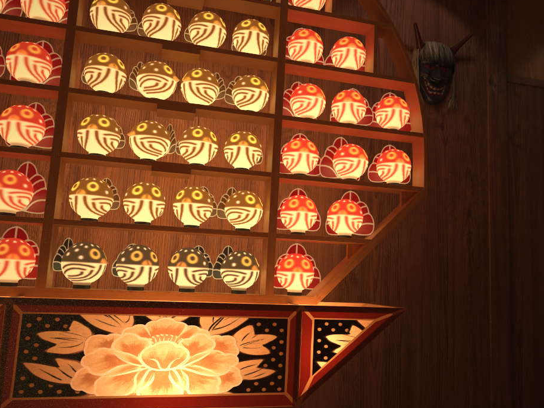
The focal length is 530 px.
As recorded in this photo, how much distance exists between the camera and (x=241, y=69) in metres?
2.60

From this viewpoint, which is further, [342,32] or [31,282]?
[342,32]

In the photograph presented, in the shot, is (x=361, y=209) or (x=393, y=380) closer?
(x=361, y=209)

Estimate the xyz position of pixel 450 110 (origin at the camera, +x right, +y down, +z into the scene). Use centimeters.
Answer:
(97, -51, 280)

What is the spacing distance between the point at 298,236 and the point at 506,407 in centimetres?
165

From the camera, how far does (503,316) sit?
2716mm

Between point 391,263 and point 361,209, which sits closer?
point 361,209

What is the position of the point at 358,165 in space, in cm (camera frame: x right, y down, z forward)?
(33, -15, 198)

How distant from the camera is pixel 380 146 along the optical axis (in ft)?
8.88

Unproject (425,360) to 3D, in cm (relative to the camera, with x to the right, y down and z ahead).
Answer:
(77, 79, 261)

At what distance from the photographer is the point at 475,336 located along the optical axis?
2.68 m

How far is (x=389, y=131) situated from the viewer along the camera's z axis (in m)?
2.04

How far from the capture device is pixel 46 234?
68.3 inches

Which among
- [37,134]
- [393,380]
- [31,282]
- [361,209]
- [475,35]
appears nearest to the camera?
[37,134]

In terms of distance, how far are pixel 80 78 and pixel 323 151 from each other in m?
1.17

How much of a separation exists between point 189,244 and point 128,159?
2.34ft

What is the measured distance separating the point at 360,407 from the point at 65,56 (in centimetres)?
197

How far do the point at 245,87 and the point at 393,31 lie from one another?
67 centimetres

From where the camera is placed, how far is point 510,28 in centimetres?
297

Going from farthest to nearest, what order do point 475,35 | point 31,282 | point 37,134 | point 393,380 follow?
point 475,35 → point 393,380 → point 31,282 → point 37,134

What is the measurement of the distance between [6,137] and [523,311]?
2557mm

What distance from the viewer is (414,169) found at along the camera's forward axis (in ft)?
7.00

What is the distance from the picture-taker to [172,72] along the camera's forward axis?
6.26ft
